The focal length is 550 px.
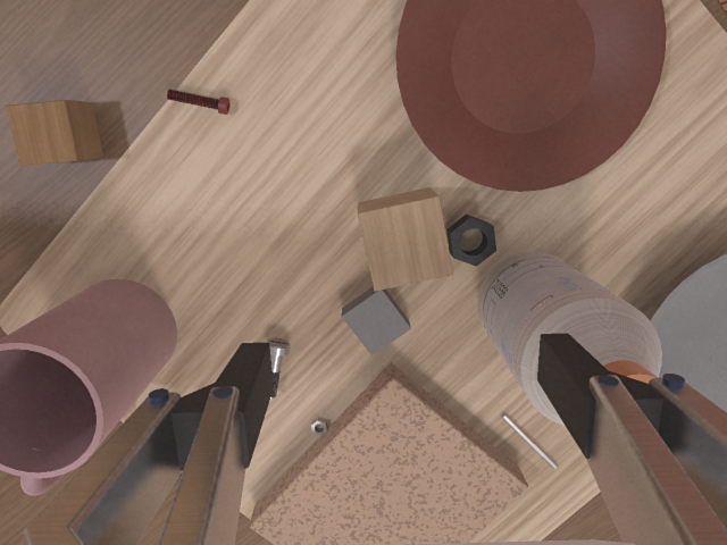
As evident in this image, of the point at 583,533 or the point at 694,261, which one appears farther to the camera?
the point at 583,533

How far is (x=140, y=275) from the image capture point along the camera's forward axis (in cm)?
33.8

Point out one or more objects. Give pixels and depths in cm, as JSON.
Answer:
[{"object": "plate", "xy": [528, 83], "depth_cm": 30.7}, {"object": "bottle", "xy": [562, 305], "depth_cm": 24.5}, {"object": "cube", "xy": [404, 239], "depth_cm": 28.9}, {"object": "bolt", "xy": [277, 358], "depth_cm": 34.0}, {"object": "nut", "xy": [478, 252], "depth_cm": 32.5}, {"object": "block", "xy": [375, 319], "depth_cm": 32.9}]

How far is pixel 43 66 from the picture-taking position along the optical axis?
0.31 m

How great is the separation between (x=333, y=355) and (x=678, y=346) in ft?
0.72

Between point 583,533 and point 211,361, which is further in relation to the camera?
point 583,533

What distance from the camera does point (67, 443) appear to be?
278 mm

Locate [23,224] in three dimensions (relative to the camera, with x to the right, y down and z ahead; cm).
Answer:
(-20.4, -2.9, 33.0)

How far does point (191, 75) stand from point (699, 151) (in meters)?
0.30

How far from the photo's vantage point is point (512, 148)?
0.31 m

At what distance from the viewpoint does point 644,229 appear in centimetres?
33.3

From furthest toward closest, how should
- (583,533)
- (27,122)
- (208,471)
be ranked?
(583,533) > (27,122) > (208,471)

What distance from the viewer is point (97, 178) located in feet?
1.06

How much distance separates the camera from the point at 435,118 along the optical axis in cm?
30.3

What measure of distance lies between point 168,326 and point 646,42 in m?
0.31

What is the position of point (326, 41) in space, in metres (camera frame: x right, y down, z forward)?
(-0.020, -0.128, 0.305)

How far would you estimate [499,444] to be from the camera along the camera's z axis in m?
0.37
